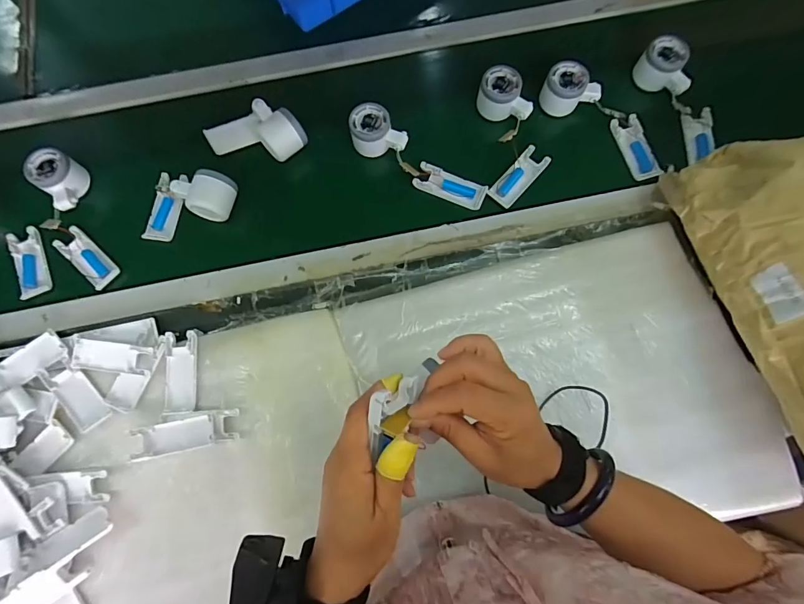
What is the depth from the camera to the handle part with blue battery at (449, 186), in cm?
61.0
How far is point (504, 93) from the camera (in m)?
0.601
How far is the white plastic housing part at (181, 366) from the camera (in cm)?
54.4
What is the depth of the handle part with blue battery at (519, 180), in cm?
61.3
